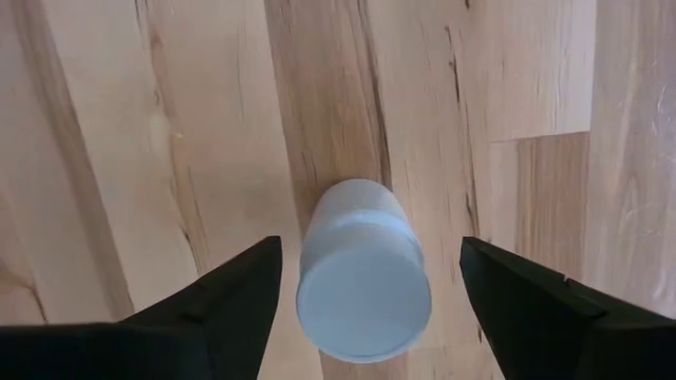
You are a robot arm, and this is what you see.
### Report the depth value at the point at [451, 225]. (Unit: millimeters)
159 mm

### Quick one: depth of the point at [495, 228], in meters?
0.159 m

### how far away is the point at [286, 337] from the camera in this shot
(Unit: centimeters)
17.4 cm

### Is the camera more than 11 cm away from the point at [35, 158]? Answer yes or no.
yes

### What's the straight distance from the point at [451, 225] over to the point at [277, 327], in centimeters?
10.0 cm

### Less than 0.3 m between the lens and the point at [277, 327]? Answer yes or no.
yes

